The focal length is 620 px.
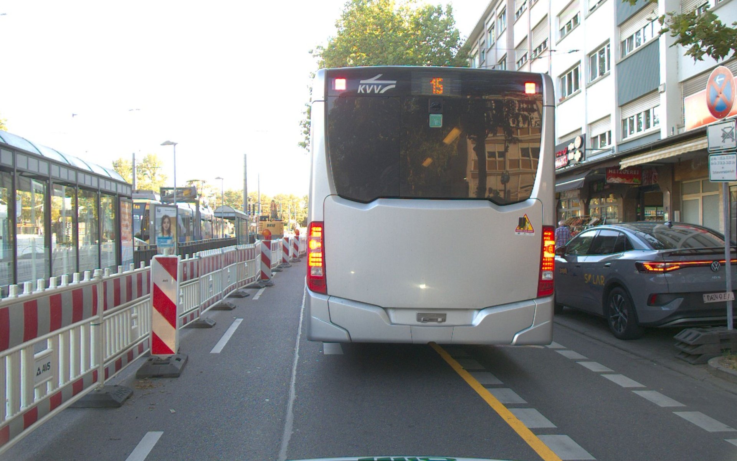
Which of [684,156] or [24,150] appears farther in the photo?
[684,156]

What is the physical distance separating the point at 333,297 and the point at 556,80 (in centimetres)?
303

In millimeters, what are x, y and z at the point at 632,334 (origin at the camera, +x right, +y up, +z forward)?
(3600, -1434, 8640)

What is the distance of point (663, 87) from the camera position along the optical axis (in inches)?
756

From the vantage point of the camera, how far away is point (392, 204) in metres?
6.01

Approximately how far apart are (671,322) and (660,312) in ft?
0.56

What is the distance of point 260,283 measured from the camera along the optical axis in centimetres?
1645

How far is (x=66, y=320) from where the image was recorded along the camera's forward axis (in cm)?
466

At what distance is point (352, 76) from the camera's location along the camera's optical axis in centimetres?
598

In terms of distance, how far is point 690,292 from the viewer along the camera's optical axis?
8139mm

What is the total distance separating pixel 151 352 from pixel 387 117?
11.6ft

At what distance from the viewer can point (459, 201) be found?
6.06 metres

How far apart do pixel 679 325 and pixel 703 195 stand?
11.7 metres

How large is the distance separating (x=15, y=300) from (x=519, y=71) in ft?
15.5

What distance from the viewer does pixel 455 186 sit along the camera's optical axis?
6.11m

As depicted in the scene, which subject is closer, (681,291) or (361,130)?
(361,130)

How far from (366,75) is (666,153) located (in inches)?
482

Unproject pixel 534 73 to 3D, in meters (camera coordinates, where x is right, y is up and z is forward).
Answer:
(1.59, 1.45, 6.15)

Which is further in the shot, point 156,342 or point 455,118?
point 156,342

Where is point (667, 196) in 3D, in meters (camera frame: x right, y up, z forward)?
(9.25, 0.92, 19.59)

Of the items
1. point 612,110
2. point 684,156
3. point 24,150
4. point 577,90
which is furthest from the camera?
point 577,90

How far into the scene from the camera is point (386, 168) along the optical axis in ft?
20.0

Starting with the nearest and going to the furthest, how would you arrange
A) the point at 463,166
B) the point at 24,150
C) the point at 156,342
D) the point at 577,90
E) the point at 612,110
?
the point at 463,166, the point at 156,342, the point at 24,150, the point at 612,110, the point at 577,90
